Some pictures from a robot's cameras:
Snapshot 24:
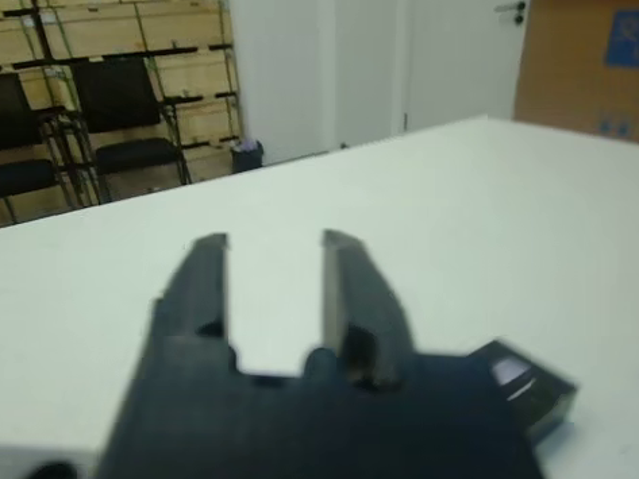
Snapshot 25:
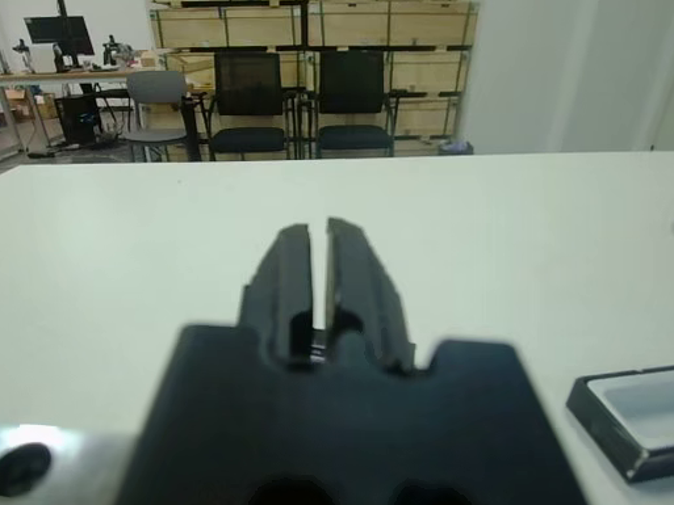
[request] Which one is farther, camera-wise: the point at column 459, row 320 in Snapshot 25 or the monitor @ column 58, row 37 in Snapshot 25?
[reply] The farther one is the monitor @ column 58, row 37 in Snapshot 25.
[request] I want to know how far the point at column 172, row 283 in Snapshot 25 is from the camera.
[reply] 1.1 feet from the camera.
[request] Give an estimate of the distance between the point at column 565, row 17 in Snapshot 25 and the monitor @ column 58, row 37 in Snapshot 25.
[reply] Around 12.3 feet.
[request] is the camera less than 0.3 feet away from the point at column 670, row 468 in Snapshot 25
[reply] no
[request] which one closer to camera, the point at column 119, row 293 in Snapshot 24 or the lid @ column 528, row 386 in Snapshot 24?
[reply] The lid @ column 528, row 386 in Snapshot 24 is nearer.
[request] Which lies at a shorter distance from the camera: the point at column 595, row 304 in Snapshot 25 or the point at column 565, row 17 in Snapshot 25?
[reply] The point at column 595, row 304 in Snapshot 25 sits closer.
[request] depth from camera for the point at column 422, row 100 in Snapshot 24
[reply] Around 8.7 feet.
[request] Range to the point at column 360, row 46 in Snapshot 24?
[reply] It's roughly 8.6 feet from the lens.
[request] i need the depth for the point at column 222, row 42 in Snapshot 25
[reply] 9.9 feet from the camera.
